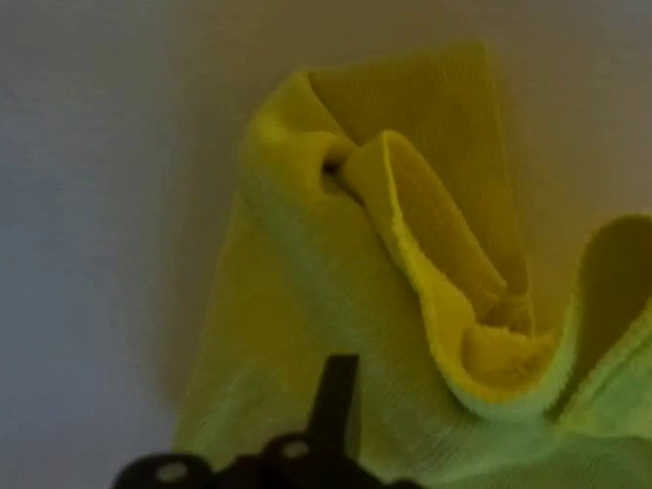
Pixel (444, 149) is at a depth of 9.5 inches.
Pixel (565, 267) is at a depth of 9.3 inches.
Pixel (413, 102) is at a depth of 9.6 inches.
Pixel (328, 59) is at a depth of 9.8 inches.
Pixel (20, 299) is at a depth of 11.1 inches.
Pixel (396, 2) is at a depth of 9.5 inches.
